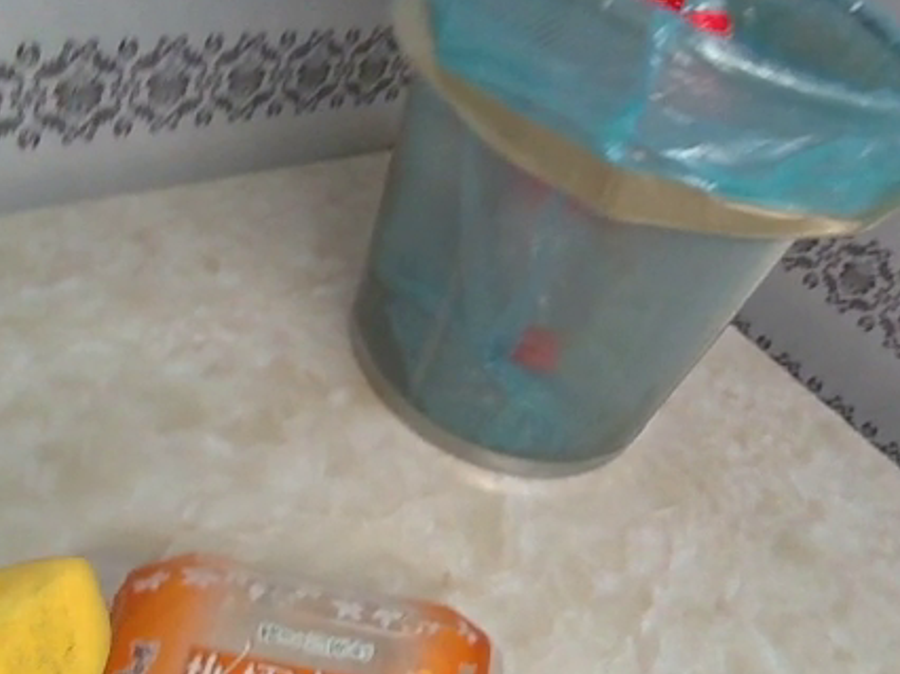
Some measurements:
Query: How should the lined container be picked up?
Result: Grip it by its sides and keep it upright so that nothing inside spills.
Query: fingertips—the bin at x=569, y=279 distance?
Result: around 31.7 cm
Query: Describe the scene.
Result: A translucent container lined with a blue plastic bag stands on a beige, marble-look surface near patterned walls. At the bottom edge, a yellow object sits beside an orange and clear package, both partly cut off.
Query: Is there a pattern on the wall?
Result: Yes, a dark decorative band.
